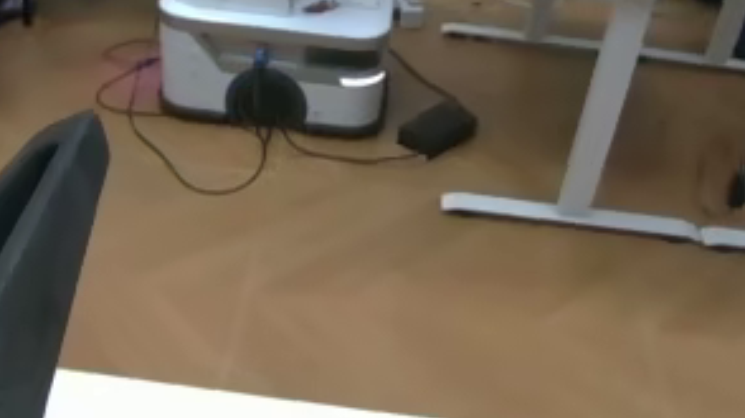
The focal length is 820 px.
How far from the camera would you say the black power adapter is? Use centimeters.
I'd say 207.9 centimeters.
